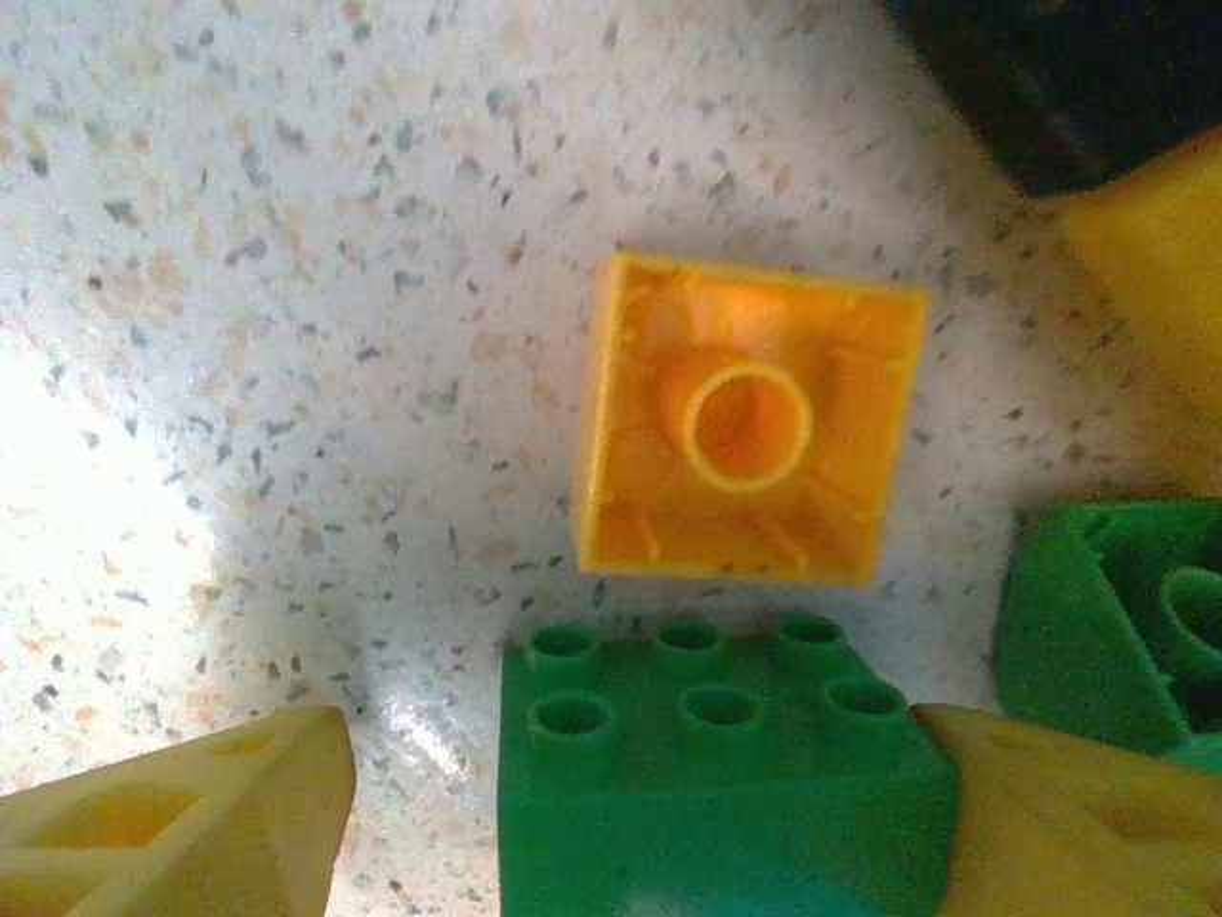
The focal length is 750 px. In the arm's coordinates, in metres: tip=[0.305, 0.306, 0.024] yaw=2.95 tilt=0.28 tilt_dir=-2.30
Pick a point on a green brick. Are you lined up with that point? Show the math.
Green brick: pixel (726, 795)
Where the gripper would land: (624, 743)
Gap right in the picture ≈ 0.007 m
Gap up in the picture ≈ 0.006 m, after correcting for the viewing angle (in raw pixels, the point is below the landing spot)
Picture right, in the arm's axes = (cos(yaw), sin(yaw)) = (cos(2.95), sin(2.95)) = (-0.982, 0.190)
Picture up, in the arm's axes = (-sin(yaw), cos(yaw)) = (-0.190, -0.982)
Move = gap right * picture right + gap up * picture up = 0.007 * (-0.982, 0.190) + 0.006 * (-0.190, -0.982) = (-0.008, -0.005) m
Goal = tip + move = (0.305, 0.306) + (-0.008, -0.005) = (0.297, 0.301) m
Distance to move = sqrt((-0.008)^2 + (-0.005)^2) = 0.009 m
Lined up (within 0.02 m)? 0.009 < 0.02, so yes
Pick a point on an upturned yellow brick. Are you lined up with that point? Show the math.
Upturned yellow brick: pixel (749, 421)
Where the gripper would land: (624, 743)
Gap right in the picture ≈ 0.013 m
Gap up in the picture ≈ 0.041 m
Picture right, in the arm's axes = (cos(yaw), sin(yaw)) = (cos(2.95), sin(2.95)) = (-0.982, 0.190)
Picture up, in the arm's axes = (-sin(yaw), cos(yaw)) = (-0.190, -0.982)
Move = gap right * picture right + gap up * picture up = 0.013 * (-0.982, 0.190) + 0.041 * (-0.190, -0.982) = (-0.021, -0.038) m
Goal = tip + move = (0.305, 0.306) + (-0.021, -0.038) = (0.284, 0.268) m
Distance to move = sqrt((-0.021)^2 + (-0.038)^2) = 0.043 m
Lined up (within 0.02 m)? 0.043 >= 0.02, so no
